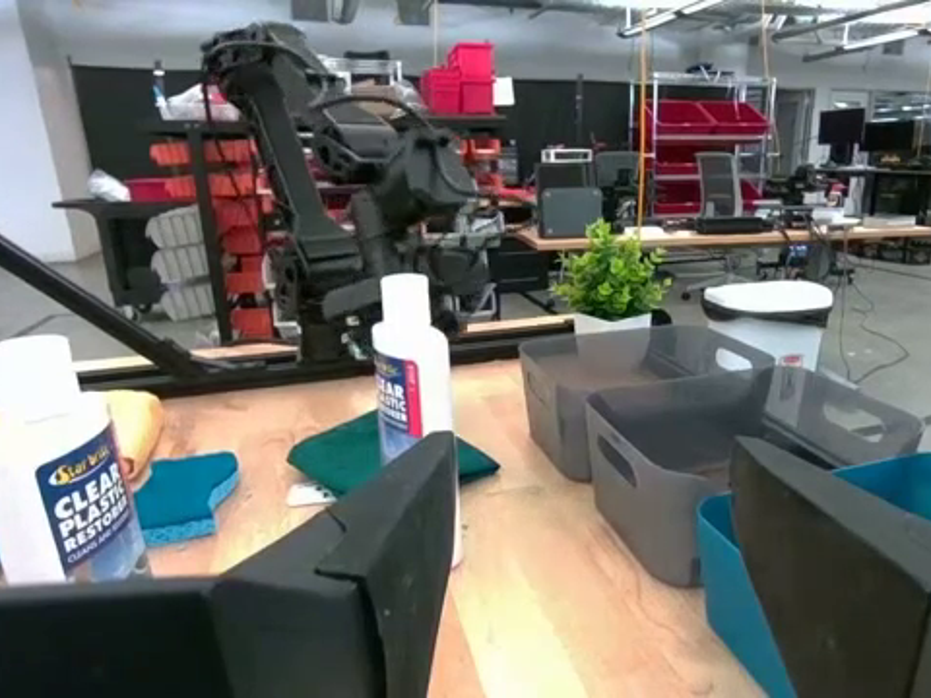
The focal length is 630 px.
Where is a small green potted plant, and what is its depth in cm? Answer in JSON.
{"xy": [611, 291], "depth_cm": 67.7}
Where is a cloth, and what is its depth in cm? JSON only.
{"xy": [336, 456], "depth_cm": 51.4}
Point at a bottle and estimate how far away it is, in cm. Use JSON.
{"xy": [57, 495], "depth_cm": 24.4}
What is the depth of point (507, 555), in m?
0.407
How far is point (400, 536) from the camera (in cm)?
7.2
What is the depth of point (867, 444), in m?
0.428
